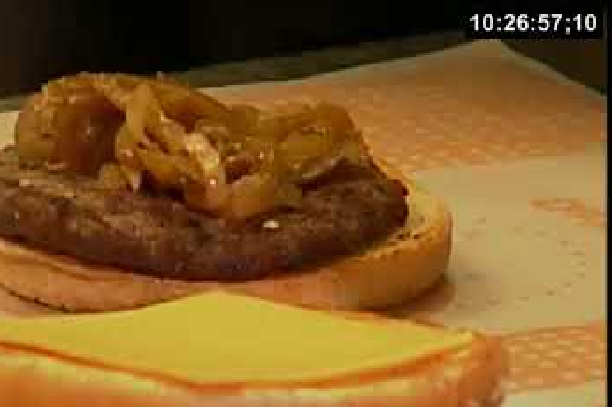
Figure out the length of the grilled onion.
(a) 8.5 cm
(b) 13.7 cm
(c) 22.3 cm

a

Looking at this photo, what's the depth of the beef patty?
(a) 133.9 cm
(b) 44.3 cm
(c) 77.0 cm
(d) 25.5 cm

c

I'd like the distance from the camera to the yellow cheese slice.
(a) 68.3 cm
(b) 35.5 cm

a

